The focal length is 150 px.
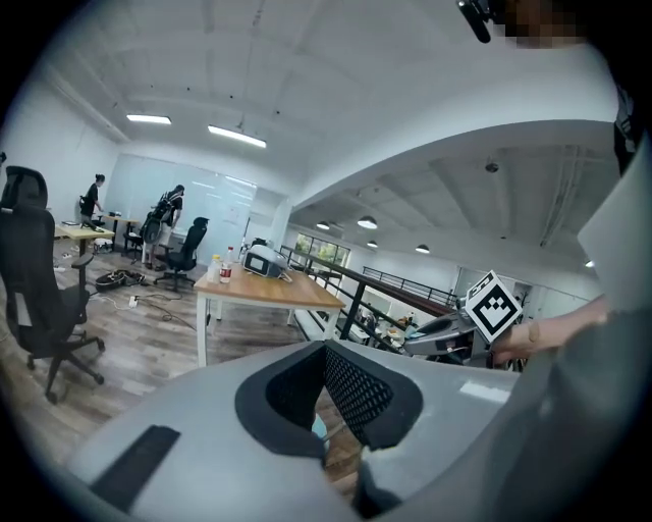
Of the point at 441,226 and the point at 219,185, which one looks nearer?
the point at 219,185

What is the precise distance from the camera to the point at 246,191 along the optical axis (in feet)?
11.812

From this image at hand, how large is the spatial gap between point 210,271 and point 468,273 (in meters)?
7.838

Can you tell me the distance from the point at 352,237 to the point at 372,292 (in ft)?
10.458

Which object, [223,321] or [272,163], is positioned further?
[272,163]

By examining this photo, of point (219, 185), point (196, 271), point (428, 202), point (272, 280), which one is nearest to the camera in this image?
point (272, 280)

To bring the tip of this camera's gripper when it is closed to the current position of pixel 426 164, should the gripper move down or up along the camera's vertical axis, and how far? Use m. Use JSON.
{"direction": "up", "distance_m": 2.272}

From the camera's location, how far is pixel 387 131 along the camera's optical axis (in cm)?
135.5

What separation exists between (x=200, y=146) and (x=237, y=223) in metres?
2.392

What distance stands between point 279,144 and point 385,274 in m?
7.347

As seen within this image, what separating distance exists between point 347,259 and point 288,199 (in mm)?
4875

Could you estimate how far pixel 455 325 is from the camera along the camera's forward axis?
0.194 metres

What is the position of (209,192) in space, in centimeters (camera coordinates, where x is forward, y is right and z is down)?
(316.9, -296.7, -179.5)

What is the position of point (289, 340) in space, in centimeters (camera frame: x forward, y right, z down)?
(171.1, -43.4, 93.2)

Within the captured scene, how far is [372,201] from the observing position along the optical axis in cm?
530.9

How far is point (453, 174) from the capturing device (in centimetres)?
270.3

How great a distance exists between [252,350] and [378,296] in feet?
24.460

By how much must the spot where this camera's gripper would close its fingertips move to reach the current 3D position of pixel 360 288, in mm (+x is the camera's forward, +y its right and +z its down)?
(1273, 305, 181)

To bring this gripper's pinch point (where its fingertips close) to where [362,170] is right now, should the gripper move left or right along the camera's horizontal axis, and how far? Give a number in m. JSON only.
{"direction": "right", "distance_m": 0.420}

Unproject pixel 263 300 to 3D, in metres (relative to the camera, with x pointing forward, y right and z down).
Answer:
(0.881, -0.379, 0.229)

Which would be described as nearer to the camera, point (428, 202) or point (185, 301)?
point (185, 301)

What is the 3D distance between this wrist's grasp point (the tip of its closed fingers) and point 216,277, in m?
0.966

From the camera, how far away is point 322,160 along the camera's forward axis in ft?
10.048

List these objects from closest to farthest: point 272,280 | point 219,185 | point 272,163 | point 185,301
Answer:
point 272,280 < point 185,301 < point 219,185 < point 272,163

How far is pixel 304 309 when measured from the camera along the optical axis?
3.383 feet

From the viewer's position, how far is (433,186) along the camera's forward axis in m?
3.359

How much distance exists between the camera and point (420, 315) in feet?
18.834
